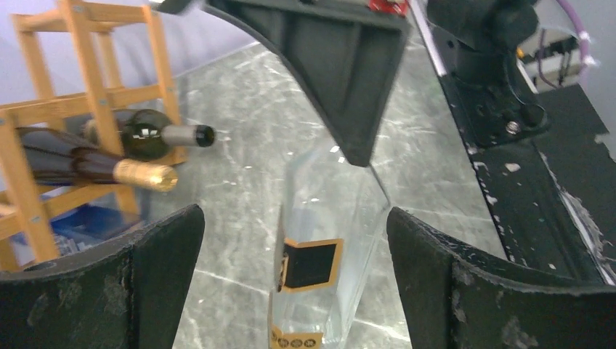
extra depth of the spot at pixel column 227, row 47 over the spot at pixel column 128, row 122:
0.208m
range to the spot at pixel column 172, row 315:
0.115m
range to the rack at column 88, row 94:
0.378m
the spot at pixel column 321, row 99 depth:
0.171m
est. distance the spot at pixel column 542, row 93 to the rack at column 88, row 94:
0.526m
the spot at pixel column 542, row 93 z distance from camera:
0.340m
